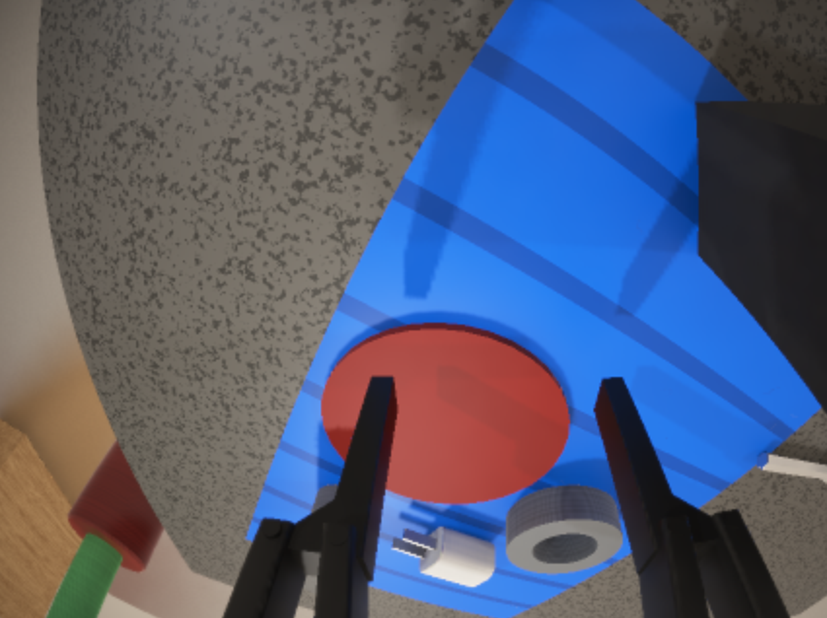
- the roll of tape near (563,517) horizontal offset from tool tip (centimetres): 3.1 to the right
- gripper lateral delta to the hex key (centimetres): 16.9 to the right
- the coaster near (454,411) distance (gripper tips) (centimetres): 3.5
